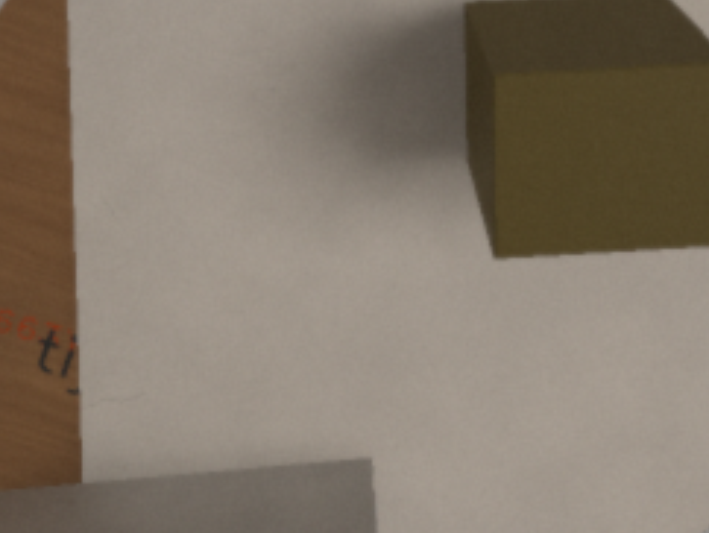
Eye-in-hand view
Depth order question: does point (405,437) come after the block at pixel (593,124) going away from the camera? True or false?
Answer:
True.
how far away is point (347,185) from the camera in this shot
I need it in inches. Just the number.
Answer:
11.0
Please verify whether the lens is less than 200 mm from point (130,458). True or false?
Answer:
False.
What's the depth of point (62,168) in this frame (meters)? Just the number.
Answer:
0.275
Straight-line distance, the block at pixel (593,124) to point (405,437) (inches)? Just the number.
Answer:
4.7
